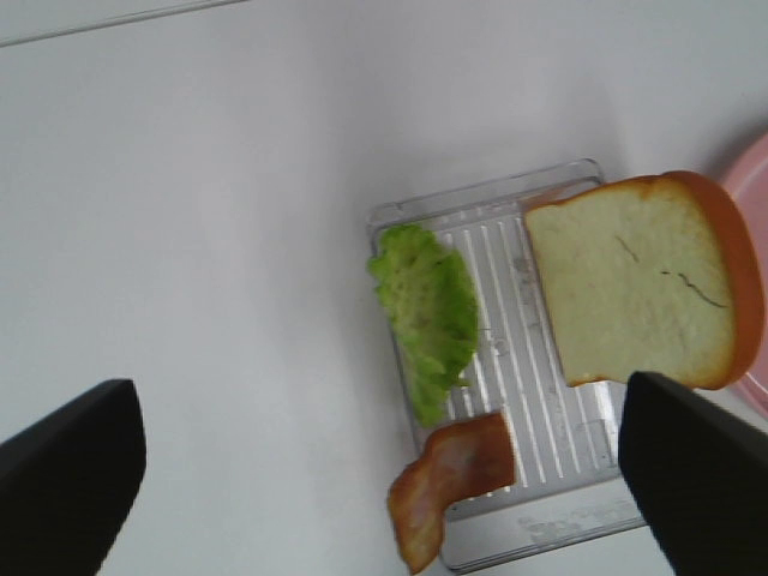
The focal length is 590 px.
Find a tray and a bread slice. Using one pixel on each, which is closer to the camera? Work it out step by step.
Tray: at (569, 497), depth ≈ 36.2 cm
Bread slice: at (646, 261), depth ≈ 27.3 cm
Depths: 27.3 < 36.2
Closer to the camera: bread slice
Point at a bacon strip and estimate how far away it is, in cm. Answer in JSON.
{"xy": [465, 462], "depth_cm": 35.3}
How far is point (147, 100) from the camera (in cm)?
36.6
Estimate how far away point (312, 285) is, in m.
0.363
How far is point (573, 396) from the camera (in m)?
0.365
